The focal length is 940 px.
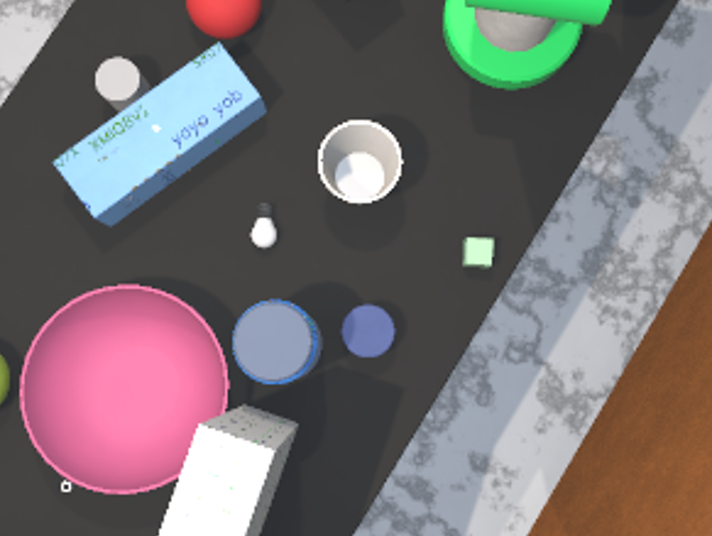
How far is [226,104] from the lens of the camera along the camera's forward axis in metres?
0.926

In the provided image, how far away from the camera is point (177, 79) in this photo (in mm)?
929

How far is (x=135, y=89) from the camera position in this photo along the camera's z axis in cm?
93.7

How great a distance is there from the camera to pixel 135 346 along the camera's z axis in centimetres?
96.3

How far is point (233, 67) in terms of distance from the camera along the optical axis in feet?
3.050

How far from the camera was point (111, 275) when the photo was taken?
97.4 cm

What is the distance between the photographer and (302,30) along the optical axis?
998 mm

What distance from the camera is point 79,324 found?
0.936 metres

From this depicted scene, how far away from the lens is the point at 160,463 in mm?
927
